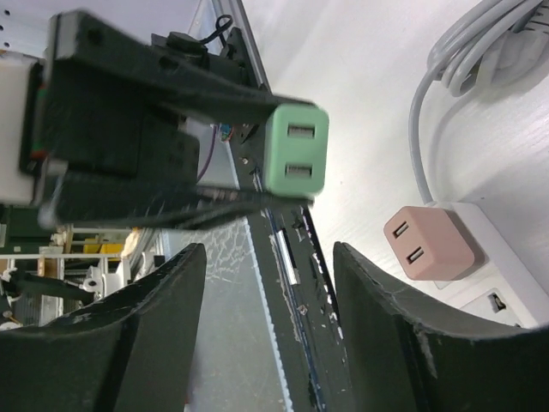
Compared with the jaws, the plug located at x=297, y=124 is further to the right in the image.
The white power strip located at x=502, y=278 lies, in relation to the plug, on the right side of it in the image.
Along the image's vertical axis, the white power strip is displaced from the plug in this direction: down.
